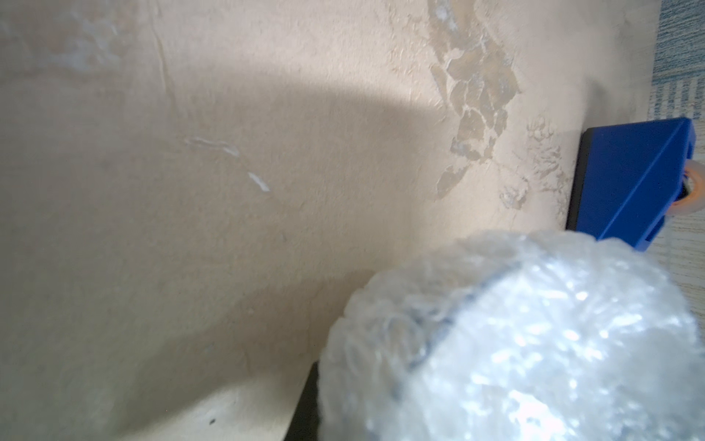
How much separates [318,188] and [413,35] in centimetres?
8.7

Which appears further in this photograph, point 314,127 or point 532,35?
point 532,35

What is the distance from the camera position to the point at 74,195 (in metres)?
0.069

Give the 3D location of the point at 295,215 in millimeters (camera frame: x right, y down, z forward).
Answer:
(-20, 0, 102)

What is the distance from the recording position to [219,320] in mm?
92

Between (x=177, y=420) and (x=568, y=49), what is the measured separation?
0.339 meters

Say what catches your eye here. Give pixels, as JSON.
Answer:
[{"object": "bowl", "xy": [458, 309]}]

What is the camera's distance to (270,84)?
0.297 ft

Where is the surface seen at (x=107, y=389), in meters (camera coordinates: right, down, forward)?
(-0.075, 0.052, 0.078)

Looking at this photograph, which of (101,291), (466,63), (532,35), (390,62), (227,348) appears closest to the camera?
(101,291)

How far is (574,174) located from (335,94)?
0.279 meters

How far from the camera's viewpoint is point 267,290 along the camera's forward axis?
9.9 centimetres

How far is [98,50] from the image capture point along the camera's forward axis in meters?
0.067

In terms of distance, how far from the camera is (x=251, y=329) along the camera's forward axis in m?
0.098

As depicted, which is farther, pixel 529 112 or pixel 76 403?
pixel 529 112

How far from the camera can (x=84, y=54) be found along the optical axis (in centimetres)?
6.6

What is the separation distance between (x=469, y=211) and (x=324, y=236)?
0.108 metres

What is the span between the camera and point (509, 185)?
187mm
